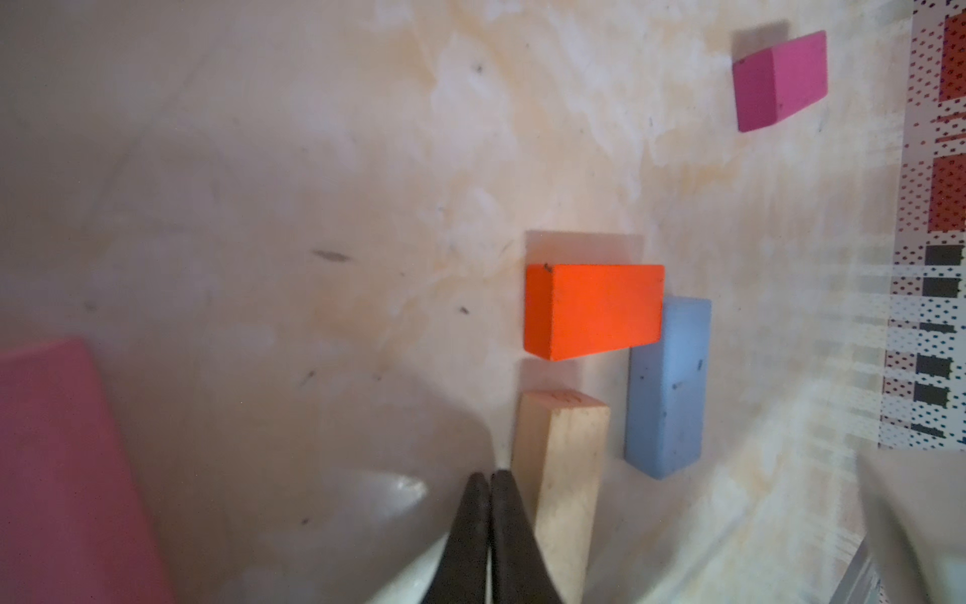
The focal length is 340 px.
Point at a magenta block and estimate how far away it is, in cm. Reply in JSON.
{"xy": [780, 76], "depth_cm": 14.2}
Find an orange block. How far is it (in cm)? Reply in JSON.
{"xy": [591, 307], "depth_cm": 9.7}
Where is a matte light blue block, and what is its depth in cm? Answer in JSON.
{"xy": [669, 366], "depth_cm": 11.7}
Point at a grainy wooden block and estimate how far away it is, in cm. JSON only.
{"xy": [561, 420], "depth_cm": 9.2}
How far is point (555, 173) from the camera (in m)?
0.101
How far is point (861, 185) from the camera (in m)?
0.260
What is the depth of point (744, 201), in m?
0.165
